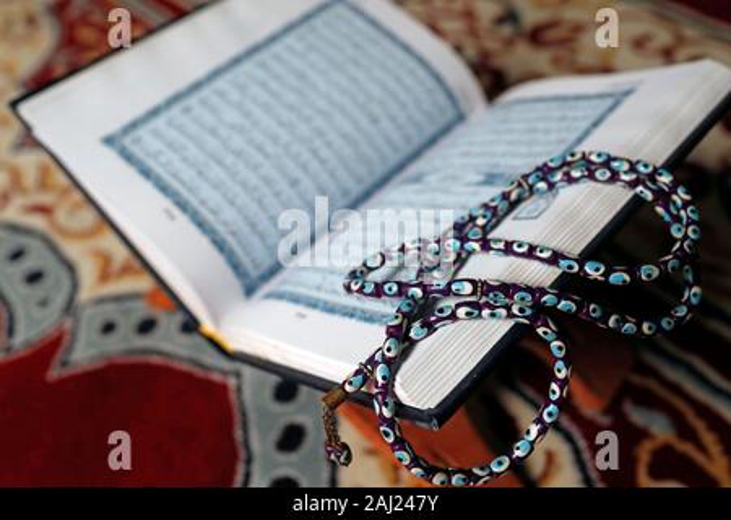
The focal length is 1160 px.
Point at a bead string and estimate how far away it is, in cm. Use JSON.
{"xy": [512, 298], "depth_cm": 47.4}
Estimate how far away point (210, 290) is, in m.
0.566
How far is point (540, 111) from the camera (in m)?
0.604
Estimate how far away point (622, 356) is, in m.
0.637
